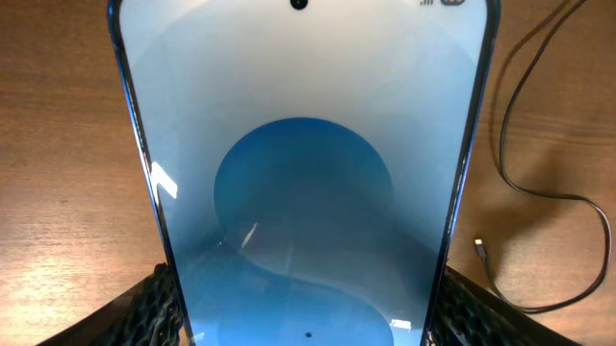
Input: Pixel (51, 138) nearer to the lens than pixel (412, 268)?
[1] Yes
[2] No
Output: [2]
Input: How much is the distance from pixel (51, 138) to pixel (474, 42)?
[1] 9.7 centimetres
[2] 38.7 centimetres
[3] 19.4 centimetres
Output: [2]
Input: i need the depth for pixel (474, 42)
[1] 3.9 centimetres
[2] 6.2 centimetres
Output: [2]
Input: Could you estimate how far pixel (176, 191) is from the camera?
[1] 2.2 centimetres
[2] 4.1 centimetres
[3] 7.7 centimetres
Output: [3]
